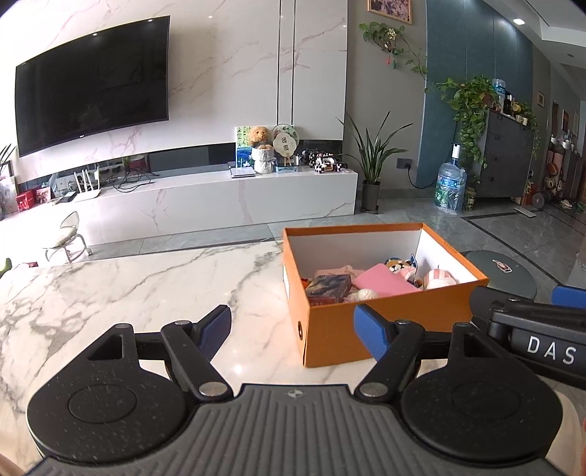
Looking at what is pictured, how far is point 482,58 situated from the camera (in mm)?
1778

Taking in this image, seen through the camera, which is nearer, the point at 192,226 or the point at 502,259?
the point at 502,259

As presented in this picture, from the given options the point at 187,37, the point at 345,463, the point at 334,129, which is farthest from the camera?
the point at 334,129

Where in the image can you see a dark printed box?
[327, 287]

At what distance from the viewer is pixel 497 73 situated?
6.195 feet

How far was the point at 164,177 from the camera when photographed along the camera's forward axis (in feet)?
5.366

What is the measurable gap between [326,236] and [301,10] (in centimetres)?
177.1

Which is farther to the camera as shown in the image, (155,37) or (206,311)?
(155,37)

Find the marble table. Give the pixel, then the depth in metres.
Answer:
(128,293), 0.476 metres

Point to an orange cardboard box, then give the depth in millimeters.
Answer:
(421, 310), 337 millimeters

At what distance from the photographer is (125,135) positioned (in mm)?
1424

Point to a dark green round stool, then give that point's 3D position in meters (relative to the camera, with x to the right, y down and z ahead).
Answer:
(502, 271), at (0.547, 0.070, 0.564)

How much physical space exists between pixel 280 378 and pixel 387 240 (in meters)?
0.338

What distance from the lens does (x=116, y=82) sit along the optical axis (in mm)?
1151

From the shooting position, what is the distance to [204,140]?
5.316 ft

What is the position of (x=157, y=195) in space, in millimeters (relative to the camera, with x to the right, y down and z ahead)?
(-798, -288, 1443)

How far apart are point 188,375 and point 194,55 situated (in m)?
1.853

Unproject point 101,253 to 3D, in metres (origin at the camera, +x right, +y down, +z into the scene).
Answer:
(-1.169, 0.057, 1.358)

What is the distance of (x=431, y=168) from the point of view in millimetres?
2228

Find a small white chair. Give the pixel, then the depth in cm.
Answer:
(69, 238), 115.2 cm

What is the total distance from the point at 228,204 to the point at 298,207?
449 mm

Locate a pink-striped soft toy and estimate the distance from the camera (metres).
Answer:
(440,278), 0.420 metres

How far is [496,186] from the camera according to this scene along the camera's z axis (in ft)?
7.143
